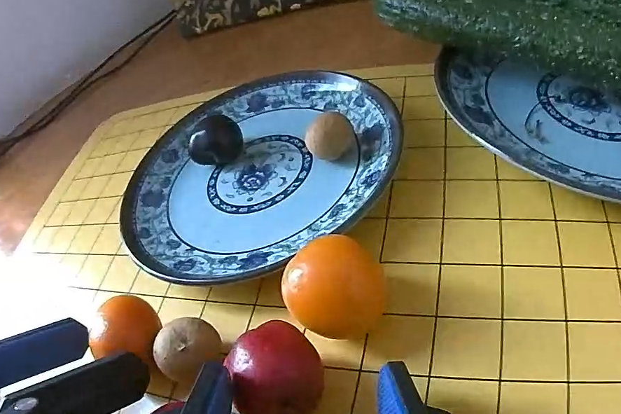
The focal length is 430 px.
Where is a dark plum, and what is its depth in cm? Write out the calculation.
Pixel: (215, 138)
Edge pixels: (205, 165), (229, 117)
Apparent size = sqrt((229 - 205)**2 + (165 - 117)**2) = 54 px
Real size ~ 2.8 cm
Depth = focal length * real size / apparent size = 430 * 2.8 / 54 = 22.3 cm
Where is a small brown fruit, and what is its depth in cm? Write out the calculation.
Pixel: (329, 134)
Edge pixels: (307, 148), (351, 126)
Apparent size = sqrt((351 - 307)**2 + (148 - 126)**2) = 49 px
Real size ~ 2.3 cm
Depth = focal length * real size / apparent size = 430 * 2.3 / 49 = 20.2 cm
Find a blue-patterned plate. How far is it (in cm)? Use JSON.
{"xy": [166, 241], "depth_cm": 20.0}
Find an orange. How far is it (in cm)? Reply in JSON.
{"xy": [333, 285], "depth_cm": 13.1}
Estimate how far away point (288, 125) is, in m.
0.23
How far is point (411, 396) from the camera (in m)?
0.10
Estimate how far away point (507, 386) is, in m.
0.12
